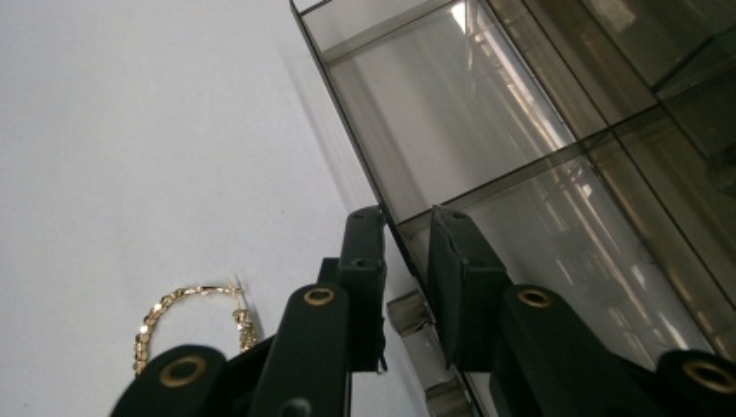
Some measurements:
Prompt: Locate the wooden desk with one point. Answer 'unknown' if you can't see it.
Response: unknown

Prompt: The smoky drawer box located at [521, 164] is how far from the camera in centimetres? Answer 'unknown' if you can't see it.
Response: I'd say 12.4 cm.

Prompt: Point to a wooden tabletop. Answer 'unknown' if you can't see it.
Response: unknown

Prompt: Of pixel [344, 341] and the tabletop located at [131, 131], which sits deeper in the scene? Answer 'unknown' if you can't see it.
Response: The tabletop located at [131, 131] lies farther out.

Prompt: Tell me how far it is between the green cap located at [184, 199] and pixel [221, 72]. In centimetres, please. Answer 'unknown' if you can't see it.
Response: unknown

